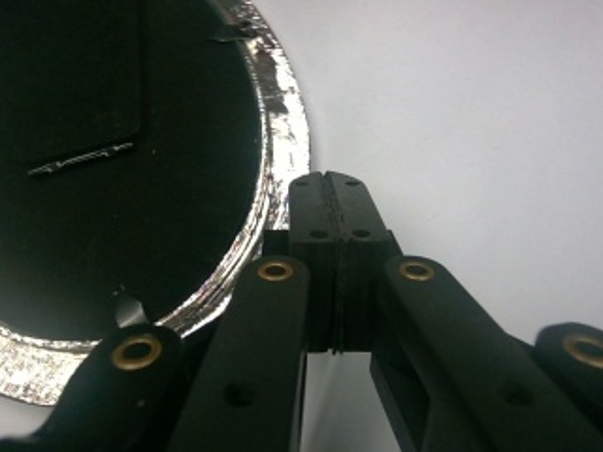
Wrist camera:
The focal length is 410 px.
What's the distance from my viewpoint to the cloth @ x=74, y=161? Answer in centimetres. 12.1 centimeters
What's the depth of the spot at pixel x=138, y=304 in this frame? Answer in centimetres. 10.6 centimeters
Which is nearer to the camera, would you say: the spot at pixel x=136, y=292 or the spot at pixel x=436, y=134? the spot at pixel x=136, y=292
I want to know how far the spot at pixel x=526, y=193 is from the camera. Answer in centimetres. 12.3 centimeters
